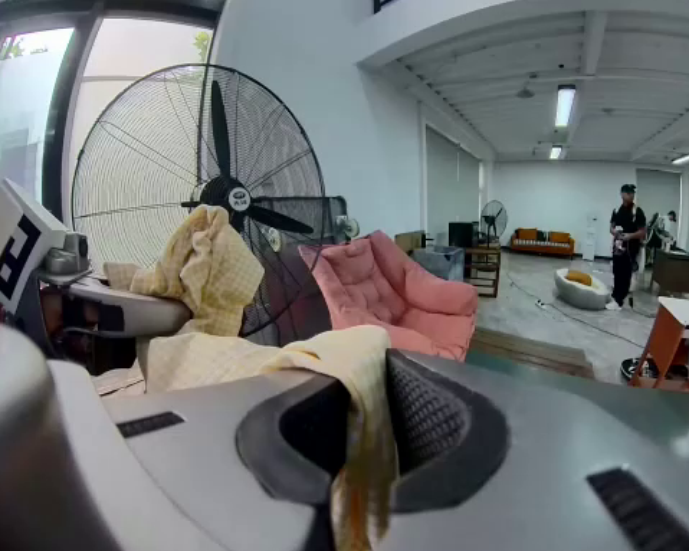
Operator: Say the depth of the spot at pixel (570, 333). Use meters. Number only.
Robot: 1.669
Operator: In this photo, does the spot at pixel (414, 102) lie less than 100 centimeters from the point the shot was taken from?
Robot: no
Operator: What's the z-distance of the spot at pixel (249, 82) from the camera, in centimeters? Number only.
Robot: 49.9
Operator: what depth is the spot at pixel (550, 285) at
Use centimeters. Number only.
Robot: 285.5
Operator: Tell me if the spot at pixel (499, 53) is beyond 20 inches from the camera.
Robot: yes
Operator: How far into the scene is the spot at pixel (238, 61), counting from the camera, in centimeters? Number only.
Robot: 92.8
